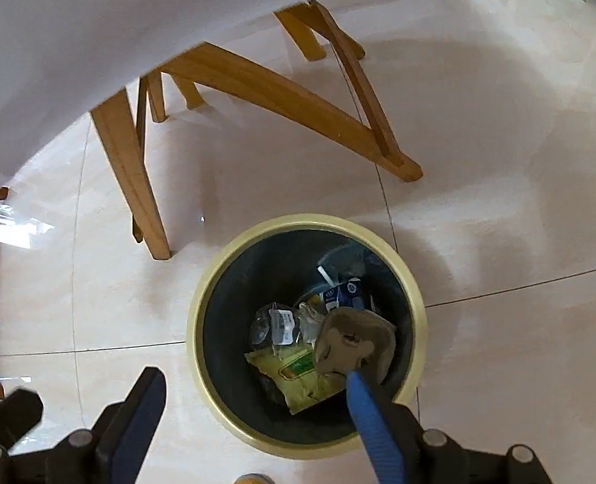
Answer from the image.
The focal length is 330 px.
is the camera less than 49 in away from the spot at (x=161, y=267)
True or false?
true
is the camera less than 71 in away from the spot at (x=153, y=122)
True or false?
true
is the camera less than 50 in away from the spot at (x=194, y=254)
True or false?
true
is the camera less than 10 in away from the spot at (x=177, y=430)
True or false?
false
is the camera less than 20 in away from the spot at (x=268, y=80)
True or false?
true
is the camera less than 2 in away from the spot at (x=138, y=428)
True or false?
false
